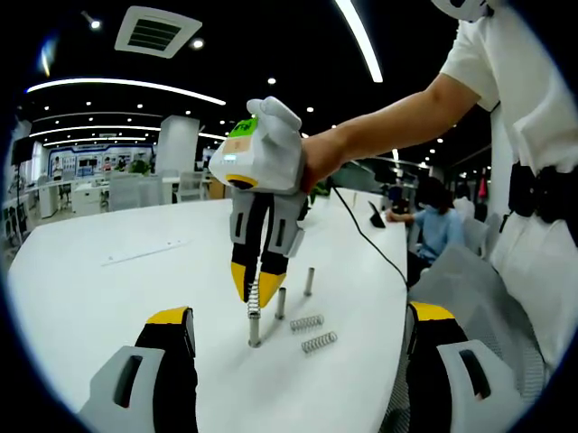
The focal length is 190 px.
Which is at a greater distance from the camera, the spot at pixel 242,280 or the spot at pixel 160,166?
Of the spot at pixel 242,280 and the spot at pixel 160,166, the more remote from the camera is the spot at pixel 160,166.
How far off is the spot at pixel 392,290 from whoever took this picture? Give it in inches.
The depth of the spot at pixel 392,290 is 15.3 inches.
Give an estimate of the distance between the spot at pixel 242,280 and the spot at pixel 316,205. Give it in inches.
The real-world distance between the spot at pixel 242,280 and the spot at pixel 316,205 is approximately 54.5 inches.
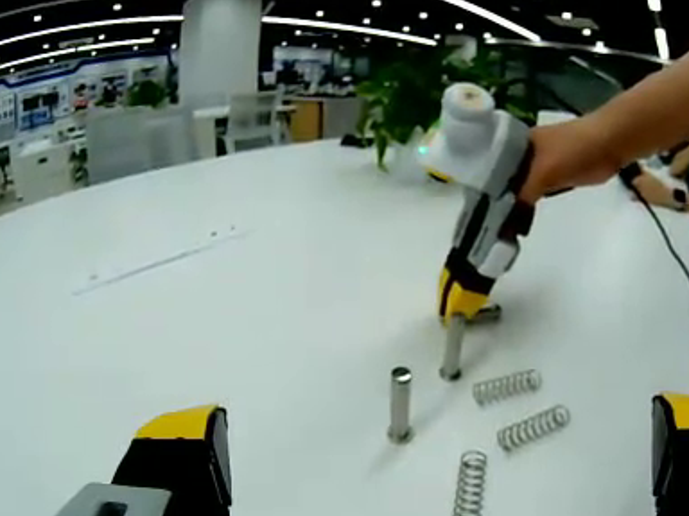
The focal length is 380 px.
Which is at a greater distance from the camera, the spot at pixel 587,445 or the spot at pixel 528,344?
Of the spot at pixel 587,445 and the spot at pixel 528,344, the more remote from the camera is the spot at pixel 528,344.
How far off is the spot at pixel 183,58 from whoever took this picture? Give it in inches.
The depth of the spot at pixel 183,58 is 191.3 inches.
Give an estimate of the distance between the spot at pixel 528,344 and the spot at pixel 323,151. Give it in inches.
The real-world distance between the spot at pixel 528,344 and the spot at pixel 323,151 is approximately 37.6 inches.
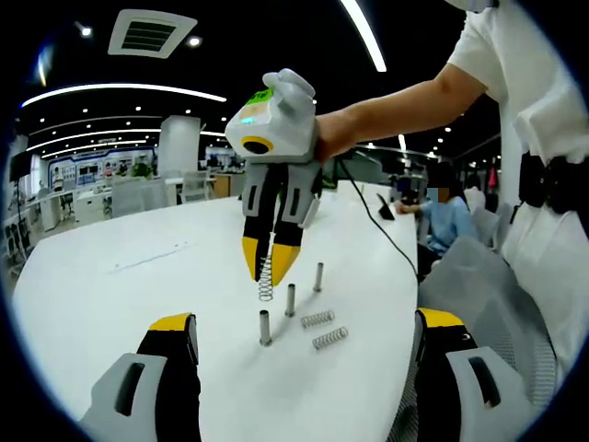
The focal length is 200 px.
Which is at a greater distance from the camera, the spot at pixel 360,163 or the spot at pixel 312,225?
Of the spot at pixel 360,163 and the spot at pixel 312,225, the more remote from the camera is the spot at pixel 360,163.
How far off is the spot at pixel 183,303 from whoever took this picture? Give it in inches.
The depth of the spot at pixel 183,303 is 10.8 inches.
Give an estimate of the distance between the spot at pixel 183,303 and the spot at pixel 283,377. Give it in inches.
The real-world distance between the spot at pixel 183,303 and the spot at pixel 283,377 is approximately 8.4 inches.
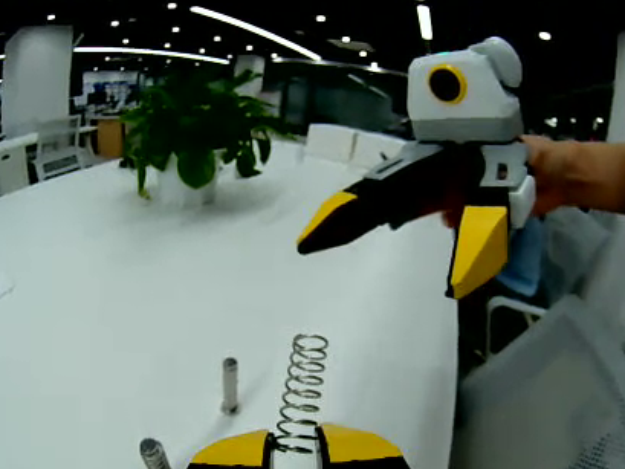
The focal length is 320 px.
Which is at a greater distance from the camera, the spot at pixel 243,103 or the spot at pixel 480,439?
Of the spot at pixel 243,103 and the spot at pixel 480,439, the more remote from the camera is the spot at pixel 243,103.
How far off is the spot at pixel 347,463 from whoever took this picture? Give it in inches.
The depth of the spot at pixel 347,463 is 2.9 inches.
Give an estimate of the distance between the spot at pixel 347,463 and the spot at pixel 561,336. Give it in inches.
The real-world distance between the spot at pixel 347,463 and the spot at pixel 561,336 is approximately 10.6 inches.
